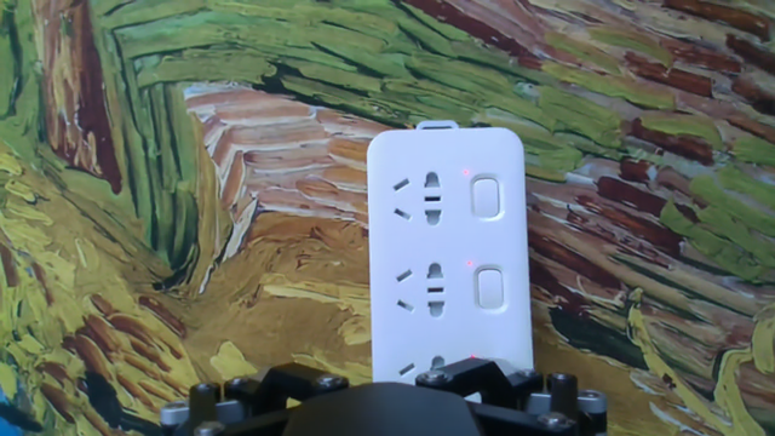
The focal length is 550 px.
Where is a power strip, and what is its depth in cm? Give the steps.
Position in the image: (445, 170)
Opposite edges: (370, 254), (526, 247)
Size in pixels = sqrt((526 - 370)**2 + (254 - 247)**2) = 156 px
Actual size ~ 7.2 cm
Depth = focal length * actual size / size in pixels = 550 * 7.2 / 156 = 25.4 cm
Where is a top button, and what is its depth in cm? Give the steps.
Position in the image: (486, 185)
Opposite edges: (486, 178), (486, 217)
Size in pixels = 217 - 178 = 39 px
Actual size ~ 1.8 cm
Depth = focal length * actual size / size in pixels = 550 * 1.8 / 39 = 25.4 cm
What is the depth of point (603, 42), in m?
0.284
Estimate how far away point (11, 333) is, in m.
0.271
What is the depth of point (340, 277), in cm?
27.7
